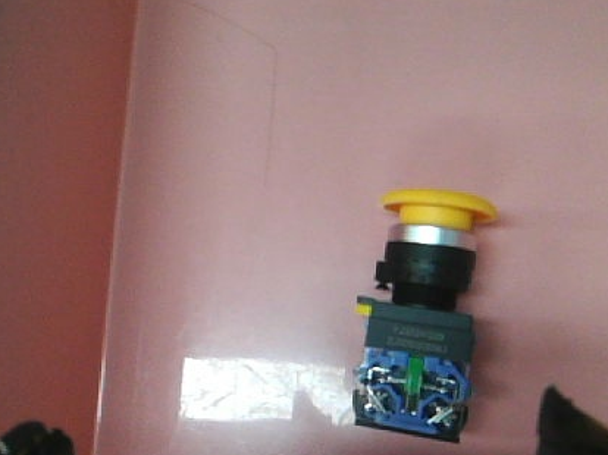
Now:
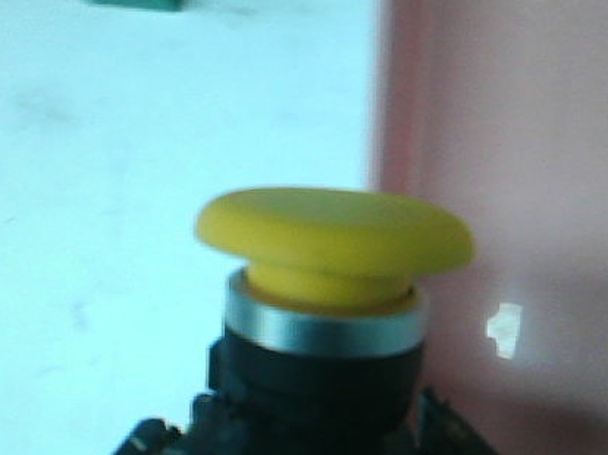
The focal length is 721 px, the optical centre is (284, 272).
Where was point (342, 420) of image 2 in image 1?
moved
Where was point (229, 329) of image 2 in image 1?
moved
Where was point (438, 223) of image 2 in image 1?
moved
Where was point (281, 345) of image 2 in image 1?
moved
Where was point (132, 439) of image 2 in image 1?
on the gripper
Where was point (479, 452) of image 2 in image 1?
on the gripper
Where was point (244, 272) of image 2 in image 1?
moved
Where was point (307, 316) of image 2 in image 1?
moved
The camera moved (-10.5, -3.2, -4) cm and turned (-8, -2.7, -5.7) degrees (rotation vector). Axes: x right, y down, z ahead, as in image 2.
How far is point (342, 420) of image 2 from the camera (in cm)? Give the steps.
Match in image 1: it moved, so can't triangulate
Depth by eye ≈ 9.1 cm
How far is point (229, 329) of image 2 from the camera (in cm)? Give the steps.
Match in image 1: it moved, so can't triangulate
Depth by eye ≈ 9.8 cm
